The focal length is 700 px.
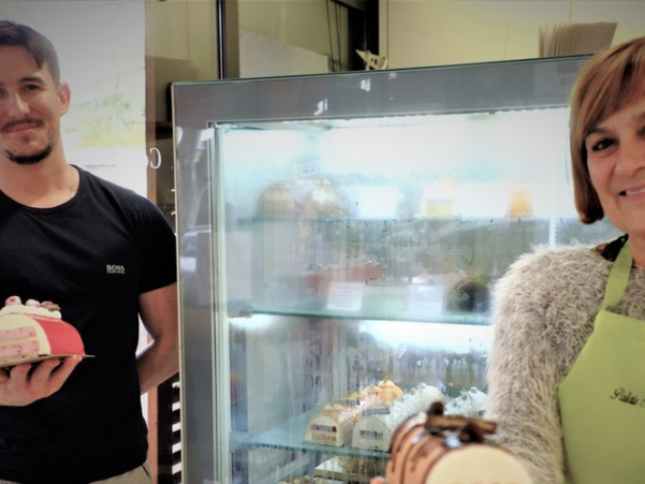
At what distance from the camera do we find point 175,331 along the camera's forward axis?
1780mm

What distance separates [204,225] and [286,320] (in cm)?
30

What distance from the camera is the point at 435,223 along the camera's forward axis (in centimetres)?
141

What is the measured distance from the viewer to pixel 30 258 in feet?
5.19

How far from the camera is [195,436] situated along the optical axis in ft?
5.58

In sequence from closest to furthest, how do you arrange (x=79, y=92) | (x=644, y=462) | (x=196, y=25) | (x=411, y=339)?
1. (x=644, y=462)
2. (x=411, y=339)
3. (x=79, y=92)
4. (x=196, y=25)

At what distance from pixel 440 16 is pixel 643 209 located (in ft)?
4.46

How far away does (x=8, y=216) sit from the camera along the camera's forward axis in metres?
1.60

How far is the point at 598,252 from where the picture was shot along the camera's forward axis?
114 centimetres

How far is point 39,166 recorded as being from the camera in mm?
1645

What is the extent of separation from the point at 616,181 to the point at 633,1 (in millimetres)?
1034

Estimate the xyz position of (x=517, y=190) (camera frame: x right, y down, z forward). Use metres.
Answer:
(0.37, -0.10, 1.30)

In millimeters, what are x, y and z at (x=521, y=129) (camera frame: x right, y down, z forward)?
(370, -210, 1296)

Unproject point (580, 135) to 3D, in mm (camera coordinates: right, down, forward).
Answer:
(415, -171, 1116)

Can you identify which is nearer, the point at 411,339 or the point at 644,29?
the point at 644,29

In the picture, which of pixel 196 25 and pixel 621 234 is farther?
pixel 196 25

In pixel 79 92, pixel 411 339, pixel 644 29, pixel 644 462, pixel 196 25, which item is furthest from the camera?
pixel 196 25

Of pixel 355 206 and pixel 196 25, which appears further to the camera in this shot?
pixel 196 25

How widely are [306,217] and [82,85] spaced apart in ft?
2.34

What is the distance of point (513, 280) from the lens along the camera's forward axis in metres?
1.23

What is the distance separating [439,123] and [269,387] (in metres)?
0.78

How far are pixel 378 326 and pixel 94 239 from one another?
2.26ft

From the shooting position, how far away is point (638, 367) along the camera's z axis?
104 centimetres
